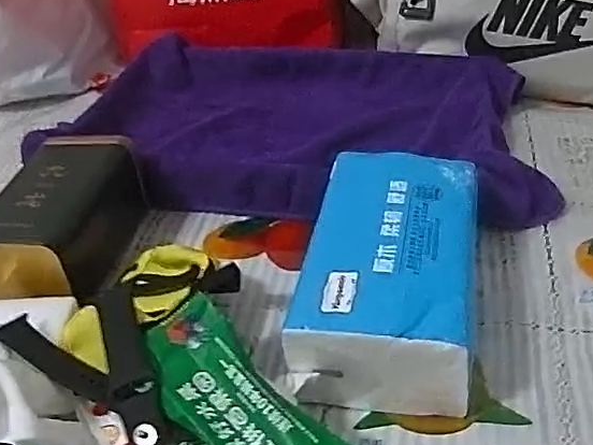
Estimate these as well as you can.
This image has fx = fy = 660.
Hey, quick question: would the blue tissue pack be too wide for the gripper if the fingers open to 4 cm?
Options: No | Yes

Yes

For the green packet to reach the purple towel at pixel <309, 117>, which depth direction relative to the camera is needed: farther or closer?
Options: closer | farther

farther

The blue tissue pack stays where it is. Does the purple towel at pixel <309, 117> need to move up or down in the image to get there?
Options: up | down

down

